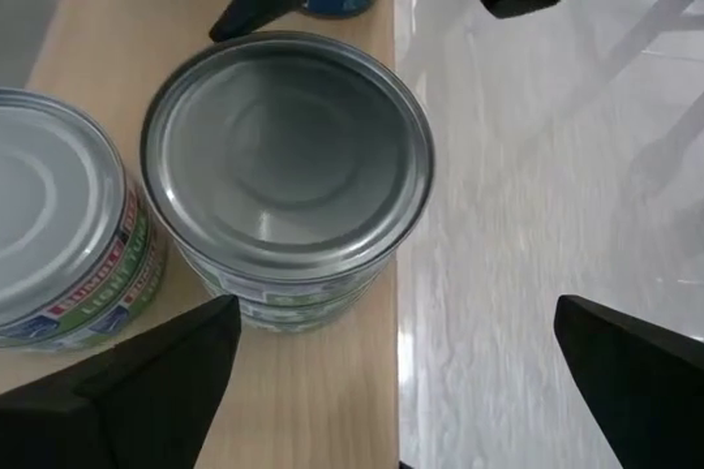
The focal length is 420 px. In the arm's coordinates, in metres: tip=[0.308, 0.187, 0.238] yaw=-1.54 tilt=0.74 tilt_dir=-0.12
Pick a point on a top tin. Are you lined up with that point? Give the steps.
Top tin: pixel (33, 173)
Going straight down, the gripper lands at: (358, 355)
Offset right in the image ≈ -0.118 m
Offset up in the image ≈ 0.050 m
Image right, in the arm's axes = (cos(yaw), sin(yaw)) = (cos(-1.54), sin(-1.54)) = (0.031, -1.000)
Image up, in the arm's axes = (-sin(yaw), cos(yaw)) = (1.000, 0.031)
Move = offset right · image right + offset up · image up = -0.118 · (0.031, -1.000) + 0.050 · (1.000, 0.031) = (0.046, 0.120) m
Goal = tip + move = (0.308, 0.187) + (0.046, 0.120) = (0.354, 0.307) m
Distance to move = √(0.046² + 0.120²) = 0.129 m
Lined up (within 0.02 m)? 0.129 ≥ 0.02, so no
